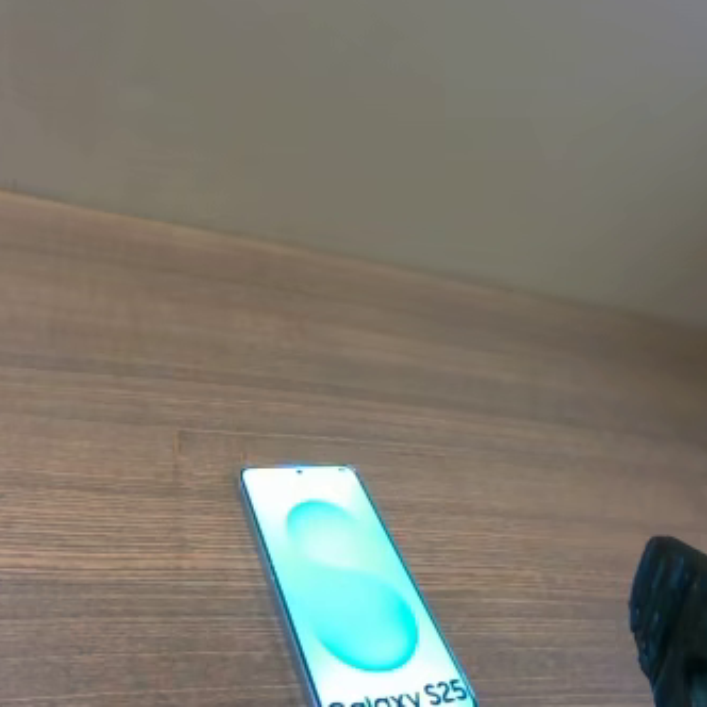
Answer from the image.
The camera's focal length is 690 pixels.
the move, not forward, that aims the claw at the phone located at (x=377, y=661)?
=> Right: 29 millimeters; down: 178 millimeters.
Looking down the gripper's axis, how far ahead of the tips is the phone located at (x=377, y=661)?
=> Around 124 millimeters.
